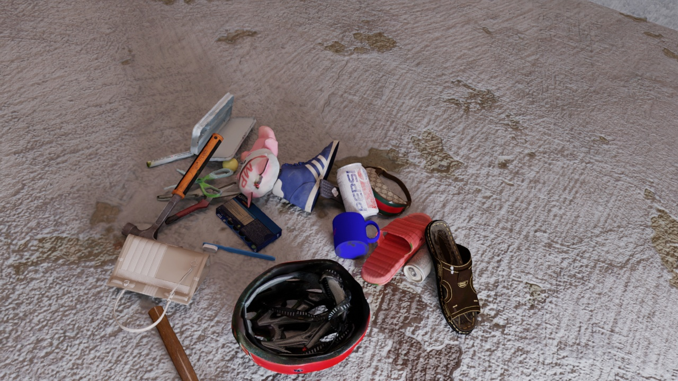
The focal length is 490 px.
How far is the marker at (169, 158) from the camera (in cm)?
125.4
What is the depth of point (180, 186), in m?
1.111
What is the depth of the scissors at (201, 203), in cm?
116.6
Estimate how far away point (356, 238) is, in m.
1.115
